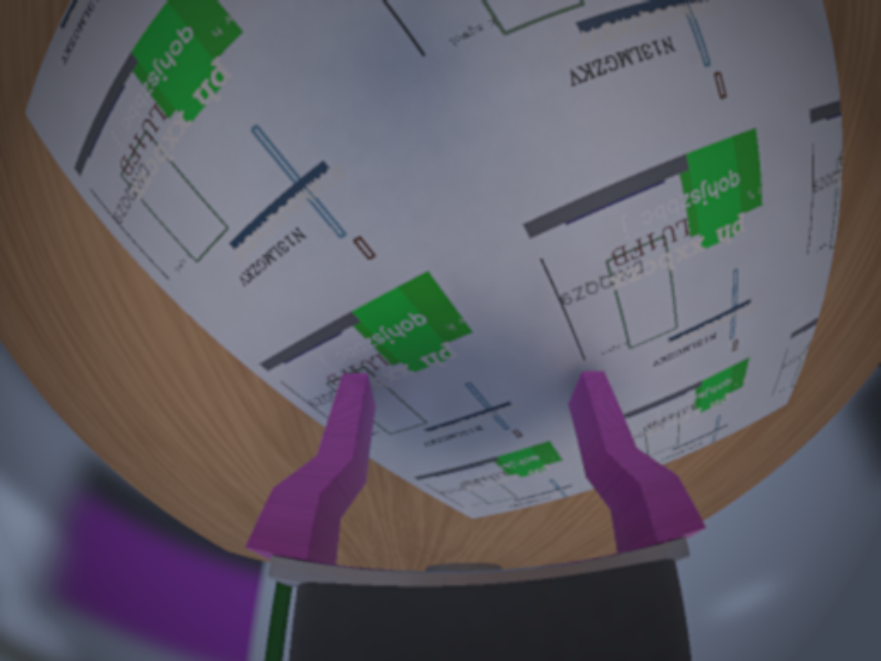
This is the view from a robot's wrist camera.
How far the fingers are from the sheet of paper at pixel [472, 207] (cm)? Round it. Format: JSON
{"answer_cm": 6}
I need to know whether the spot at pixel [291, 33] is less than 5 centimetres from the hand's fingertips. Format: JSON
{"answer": false}
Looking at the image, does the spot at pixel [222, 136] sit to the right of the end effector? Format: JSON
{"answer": false}
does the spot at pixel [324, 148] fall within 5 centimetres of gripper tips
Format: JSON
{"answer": false}
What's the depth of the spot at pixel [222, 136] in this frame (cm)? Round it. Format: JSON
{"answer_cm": 6}
